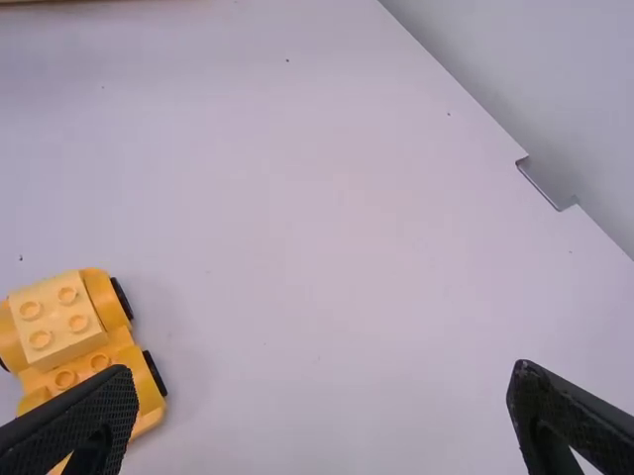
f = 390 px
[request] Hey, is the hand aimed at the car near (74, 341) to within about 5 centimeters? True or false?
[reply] False
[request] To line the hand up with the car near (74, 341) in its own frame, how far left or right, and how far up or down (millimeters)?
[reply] To line the gripper up with the car near (74, 341) in its own frame, it should move 115 millimeters to the left and 48 millimeters down.
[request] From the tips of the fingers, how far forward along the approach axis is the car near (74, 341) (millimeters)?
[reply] To be level with the car near (74, 341), the gripper must still advance 71 millimeters.
